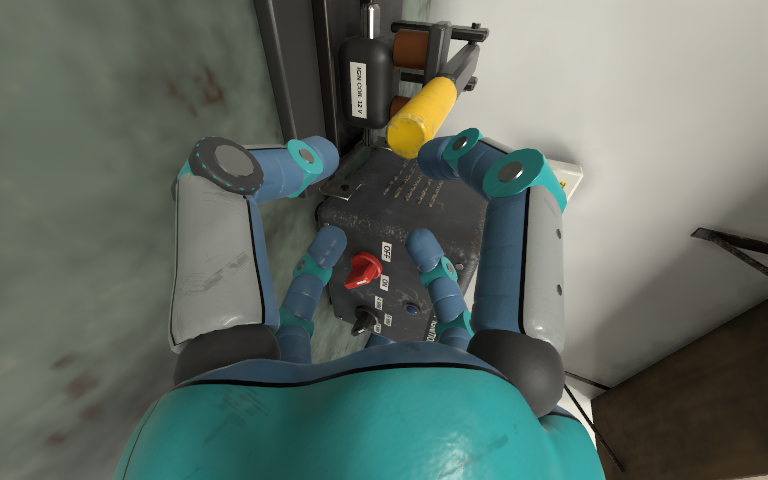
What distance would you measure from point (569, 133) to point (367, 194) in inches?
15.03

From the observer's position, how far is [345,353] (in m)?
0.50

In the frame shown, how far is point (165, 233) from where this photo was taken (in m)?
0.13

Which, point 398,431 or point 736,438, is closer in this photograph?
point 398,431

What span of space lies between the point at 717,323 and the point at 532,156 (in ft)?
2.66

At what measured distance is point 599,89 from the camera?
390mm

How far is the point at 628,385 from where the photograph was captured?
72.8 cm

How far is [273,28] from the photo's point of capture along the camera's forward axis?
142 mm

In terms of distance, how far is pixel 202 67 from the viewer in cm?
12.5

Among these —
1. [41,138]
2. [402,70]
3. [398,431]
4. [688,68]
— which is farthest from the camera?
[688,68]

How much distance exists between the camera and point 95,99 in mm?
95

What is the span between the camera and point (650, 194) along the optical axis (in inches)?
17.63

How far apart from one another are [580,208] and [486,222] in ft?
1.82

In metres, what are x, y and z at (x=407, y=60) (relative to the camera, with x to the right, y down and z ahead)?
(0.015, -0.118, 0.181)

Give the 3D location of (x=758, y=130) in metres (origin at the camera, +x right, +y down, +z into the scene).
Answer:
(0.485, -0.142, 0.357)

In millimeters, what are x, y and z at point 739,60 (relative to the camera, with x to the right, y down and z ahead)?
(421, -213, 326)

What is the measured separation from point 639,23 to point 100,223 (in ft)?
1.79

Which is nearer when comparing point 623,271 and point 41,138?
point 41,138

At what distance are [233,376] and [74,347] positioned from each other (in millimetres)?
129

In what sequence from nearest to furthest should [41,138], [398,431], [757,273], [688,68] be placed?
[398,431] < [41,138] < [688,68] < [757,273]

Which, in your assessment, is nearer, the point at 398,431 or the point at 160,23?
the point at 398,431

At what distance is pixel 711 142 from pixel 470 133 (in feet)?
1.73

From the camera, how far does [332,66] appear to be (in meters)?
0.18
